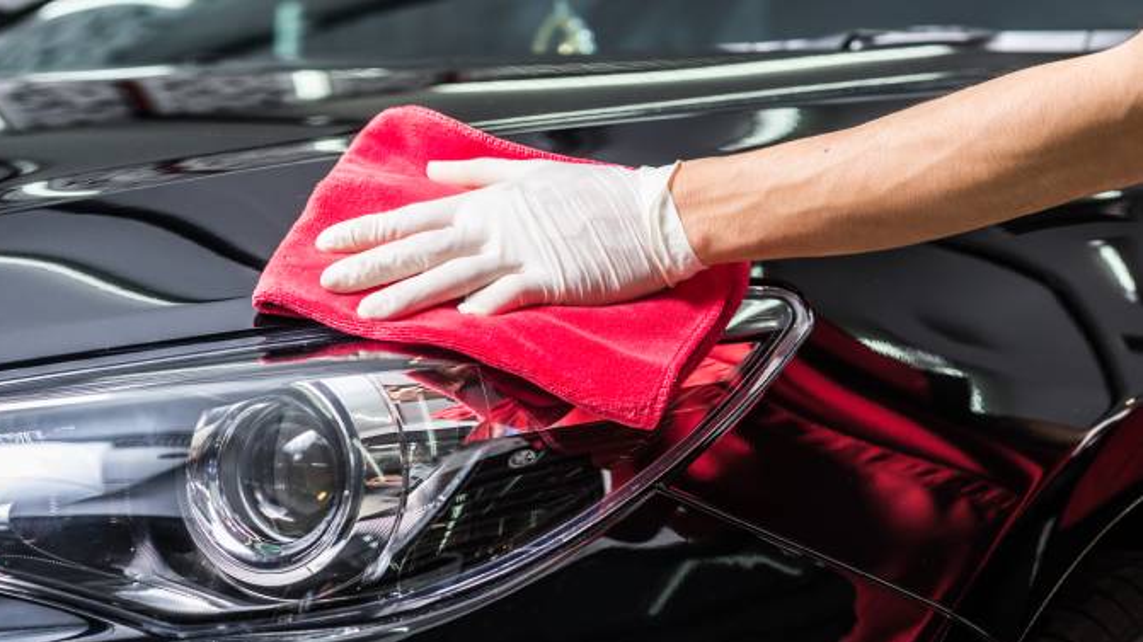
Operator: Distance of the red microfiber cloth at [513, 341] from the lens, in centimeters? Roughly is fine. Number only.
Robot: 118
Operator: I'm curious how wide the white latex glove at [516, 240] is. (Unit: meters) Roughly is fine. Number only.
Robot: 0.08
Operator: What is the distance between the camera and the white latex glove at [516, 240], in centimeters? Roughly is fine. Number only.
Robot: 125
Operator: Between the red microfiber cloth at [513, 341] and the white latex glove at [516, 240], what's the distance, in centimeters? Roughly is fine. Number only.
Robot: 9
